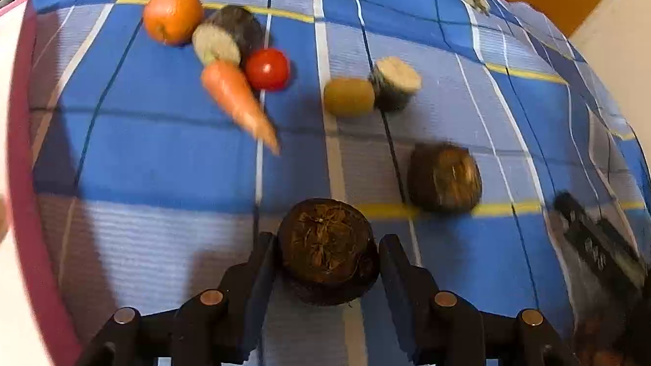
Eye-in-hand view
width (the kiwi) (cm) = 3.0
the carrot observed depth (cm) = 14.4
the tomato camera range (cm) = 15.3
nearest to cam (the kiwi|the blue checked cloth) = blue checked cloth
